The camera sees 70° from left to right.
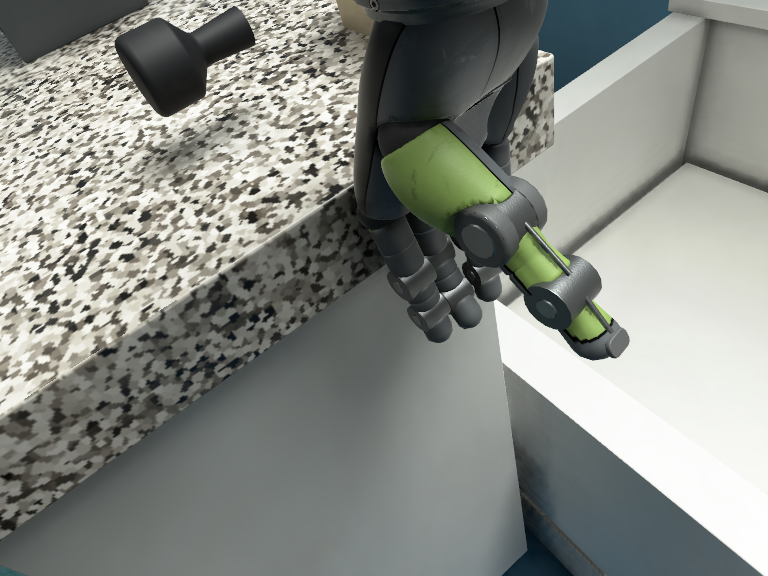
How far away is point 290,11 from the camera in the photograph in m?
0.404

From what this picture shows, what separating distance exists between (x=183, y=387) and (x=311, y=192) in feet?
0.342

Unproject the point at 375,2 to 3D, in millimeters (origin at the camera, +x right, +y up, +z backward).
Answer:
(-2, 78, -148)

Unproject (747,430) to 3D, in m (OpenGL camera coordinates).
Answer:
(0.502, -0.197, -0.751)

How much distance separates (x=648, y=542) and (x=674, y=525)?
0.088 m

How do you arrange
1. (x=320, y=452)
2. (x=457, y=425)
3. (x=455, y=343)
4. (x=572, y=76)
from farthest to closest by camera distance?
(x=572, y=76), (x=457, y=425), (x=455, y=343), (x=320, y=452)

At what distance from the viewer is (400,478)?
482mm

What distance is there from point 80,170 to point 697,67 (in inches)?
42.07

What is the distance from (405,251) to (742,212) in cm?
101.0

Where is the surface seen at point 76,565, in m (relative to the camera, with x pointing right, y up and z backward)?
(-0.170, -0.154, -0.302)

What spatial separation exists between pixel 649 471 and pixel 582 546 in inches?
13.48

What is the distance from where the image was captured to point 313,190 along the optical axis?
246 mm

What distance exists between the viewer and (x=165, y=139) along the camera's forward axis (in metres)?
0.314

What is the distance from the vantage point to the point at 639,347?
872mm

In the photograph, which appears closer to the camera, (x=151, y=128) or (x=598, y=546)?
(x=151, y=128)

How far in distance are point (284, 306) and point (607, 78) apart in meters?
0.822

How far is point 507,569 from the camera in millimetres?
866

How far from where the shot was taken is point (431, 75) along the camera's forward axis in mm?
158

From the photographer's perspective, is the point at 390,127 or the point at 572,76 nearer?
the point at 390,127

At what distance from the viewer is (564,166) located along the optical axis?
905 millimetres

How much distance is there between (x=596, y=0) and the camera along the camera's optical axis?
1.350 metres

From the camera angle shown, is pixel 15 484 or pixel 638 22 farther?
pixel 638 22

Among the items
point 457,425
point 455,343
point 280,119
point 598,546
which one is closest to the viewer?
point 280,119
